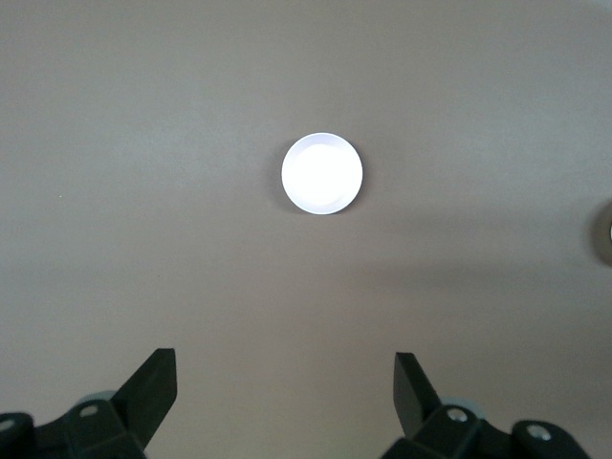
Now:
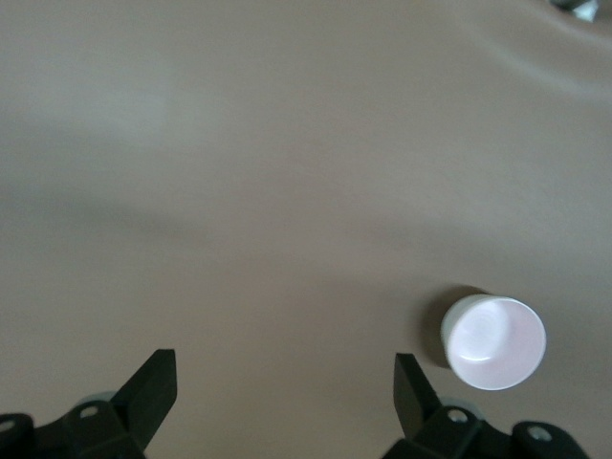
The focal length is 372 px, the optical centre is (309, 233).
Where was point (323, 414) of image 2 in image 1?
[526, 329]
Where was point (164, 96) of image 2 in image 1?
[357, 110]
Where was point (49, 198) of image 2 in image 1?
[286, 208]
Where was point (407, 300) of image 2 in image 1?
[576, 221]
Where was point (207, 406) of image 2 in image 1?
[433, 342]
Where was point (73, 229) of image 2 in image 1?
[307, 227]
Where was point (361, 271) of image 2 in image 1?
[533, 206]
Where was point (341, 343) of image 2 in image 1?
[529, 268]
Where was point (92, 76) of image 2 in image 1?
[302, 110]
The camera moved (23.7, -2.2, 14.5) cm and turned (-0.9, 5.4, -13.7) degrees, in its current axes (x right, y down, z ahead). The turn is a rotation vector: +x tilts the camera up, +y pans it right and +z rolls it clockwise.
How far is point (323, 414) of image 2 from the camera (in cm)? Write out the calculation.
In image 1: (526, 329)
Lens distortion: small
Without the rotation = (526, 329) rotated by (0.9, -5.4, 13.7) degrees = (455, 361)
Disparity in x = 455 - 323 = 132 px
Pixels from centre = 455 - 309 = 146 px
Depth = (focal length * move right - pixels from centre * move ahead) / disparity = (372 * 23.7 - 146 * 14.5) / 132 = (8816.4 - 2117) / 132 = 6699.4 / 132 = 50.8 cm
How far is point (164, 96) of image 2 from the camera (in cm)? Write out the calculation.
In image 1: (357, 110)
Lens distortion: small
Without the rotation = (357, 110) rotated by (0.9, -5.4, 13.7) degrees = (350, 116)
Disparity in x = 350 - 164 = 186 px
Pixels from centre = 350 - 309 = 41 px
Depth = (focal length * move right - pixels from centre * move ahead) / disparity = (372 * 23.7 - 41 * 14.5) / 186 = (8816.4 - 594.5) / 186 = 8221.9 / 186 = 44.2 cm
